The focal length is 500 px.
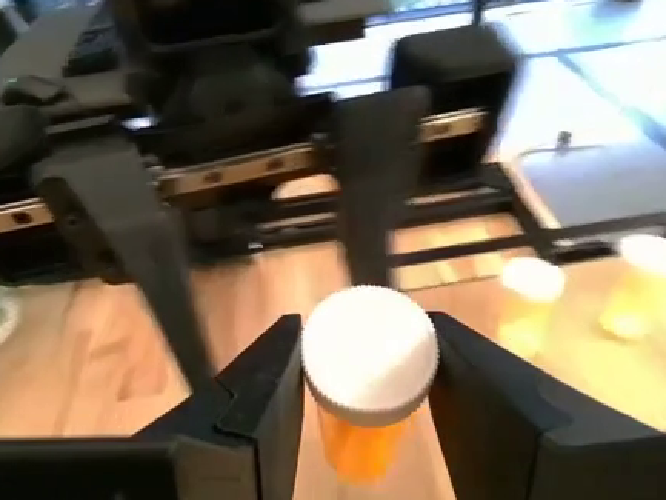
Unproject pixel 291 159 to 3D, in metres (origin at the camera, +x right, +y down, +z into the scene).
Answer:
(-0.014, -0.031, 0.172)

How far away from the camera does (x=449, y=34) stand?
0.580 feet

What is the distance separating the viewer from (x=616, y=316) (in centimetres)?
29.6

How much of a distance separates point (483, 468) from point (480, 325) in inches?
9.84

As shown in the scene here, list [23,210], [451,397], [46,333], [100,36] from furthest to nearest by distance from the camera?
[100,36] → [46,333] → [23,210] → [451,397]

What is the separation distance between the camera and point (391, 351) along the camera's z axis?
9.4 centimetres

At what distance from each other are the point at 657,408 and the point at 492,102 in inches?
7.74

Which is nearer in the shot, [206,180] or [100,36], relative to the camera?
[206,180]

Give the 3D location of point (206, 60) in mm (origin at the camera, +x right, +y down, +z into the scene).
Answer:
(-42, -63, 163)

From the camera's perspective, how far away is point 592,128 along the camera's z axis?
2289 millimetres

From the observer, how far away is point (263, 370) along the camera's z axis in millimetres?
77

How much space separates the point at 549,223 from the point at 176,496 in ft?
1.959

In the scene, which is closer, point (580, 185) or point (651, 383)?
point (651, 383)

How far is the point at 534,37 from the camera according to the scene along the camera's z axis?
3.085 m

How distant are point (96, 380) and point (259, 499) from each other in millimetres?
488

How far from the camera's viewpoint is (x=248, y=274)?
22.67 inches

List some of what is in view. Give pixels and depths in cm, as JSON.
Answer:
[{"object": "orange bottle", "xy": [360, 374], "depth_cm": 9.1}]

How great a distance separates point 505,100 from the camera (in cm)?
18.3
